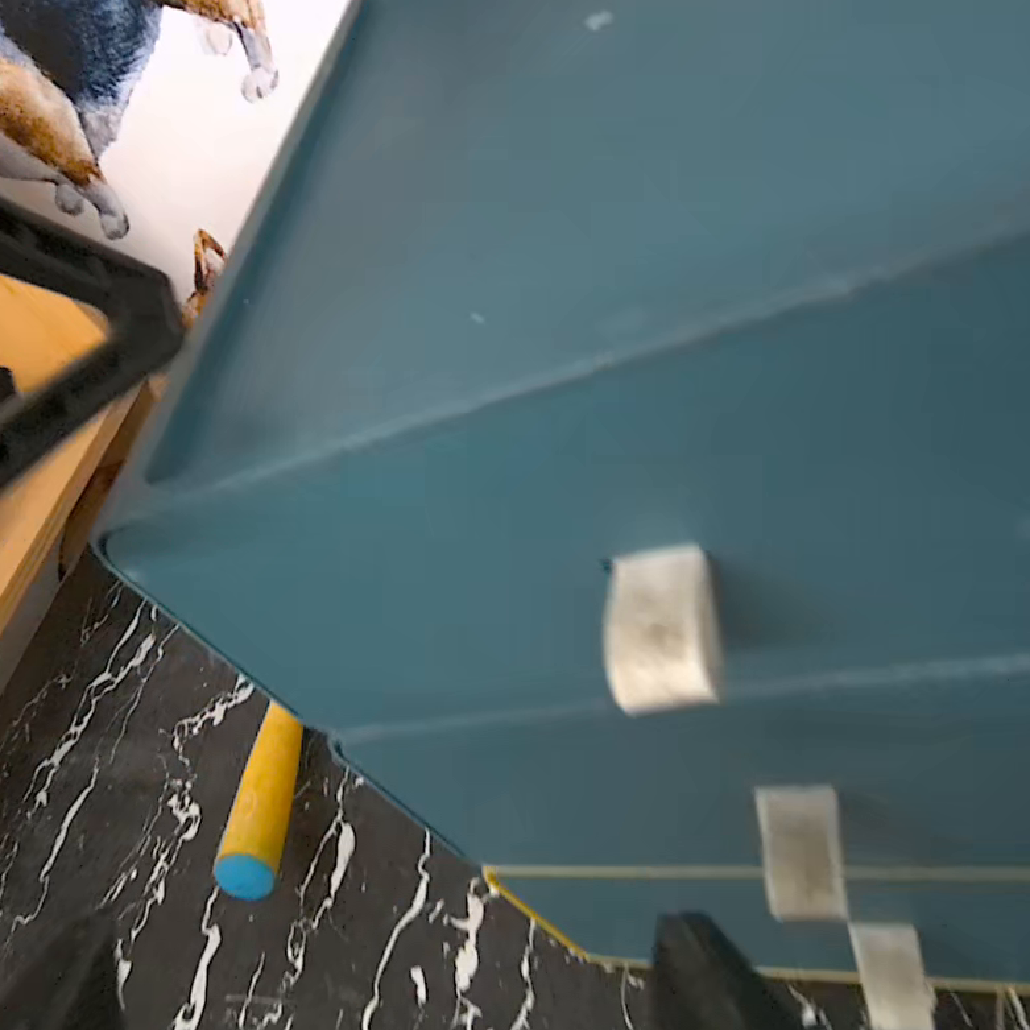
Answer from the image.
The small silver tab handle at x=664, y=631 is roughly 1.6 centimeters across.
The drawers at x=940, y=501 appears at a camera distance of 11.3 centimeters.
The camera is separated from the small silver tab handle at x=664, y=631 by 12.2 centimeters.
